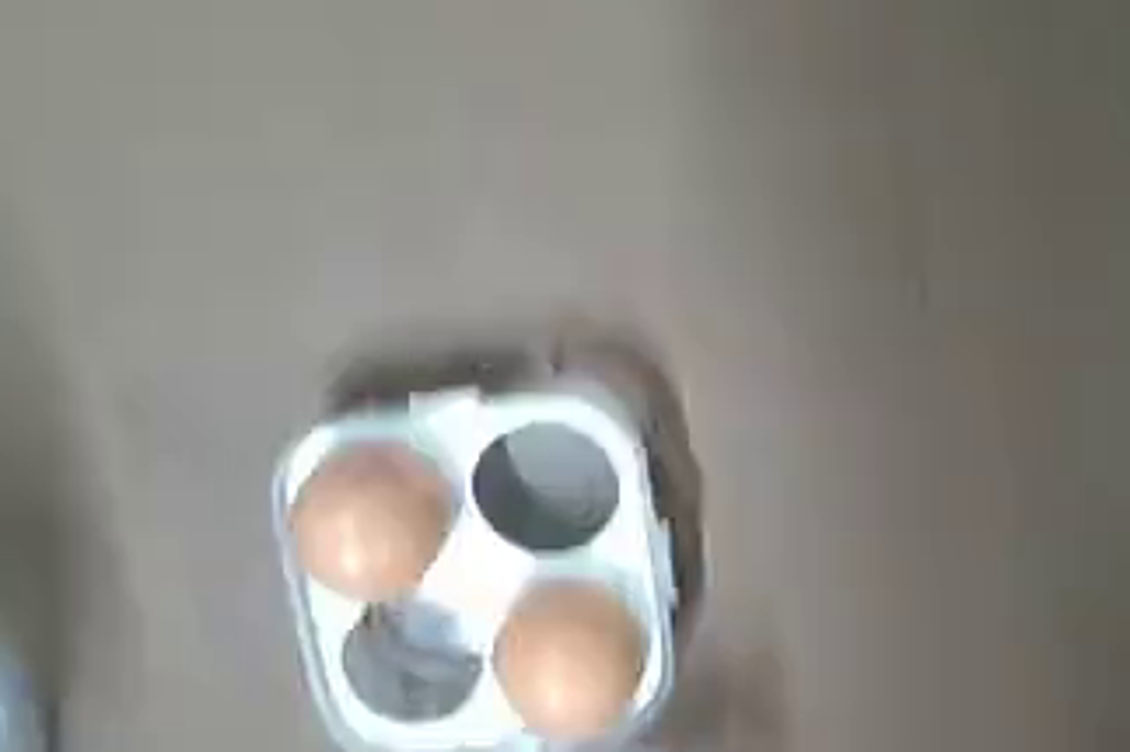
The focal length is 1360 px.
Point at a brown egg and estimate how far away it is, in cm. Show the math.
Position in the image: (571, 638)
Opposite edges: (570, 582), (570, 739)
Size in the image = 739 − 582 = 157 px
Physical size ≈ 4.4 cm
Depth = focal length × physical size / size in the image = 1360 × 4.4 / 157 = 38.1 cm
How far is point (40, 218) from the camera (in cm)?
38.5
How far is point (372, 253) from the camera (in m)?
0.385
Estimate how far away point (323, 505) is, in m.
0.351
